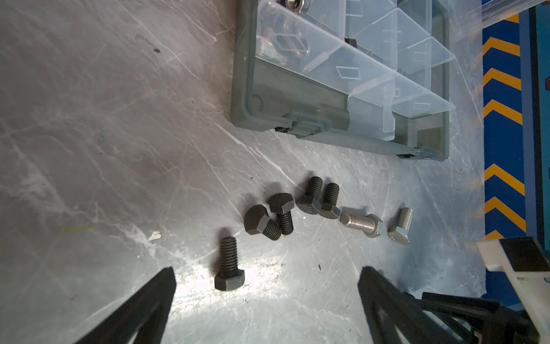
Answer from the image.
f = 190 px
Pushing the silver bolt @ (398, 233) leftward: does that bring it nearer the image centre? yes
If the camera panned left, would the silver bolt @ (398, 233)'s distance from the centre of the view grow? yes
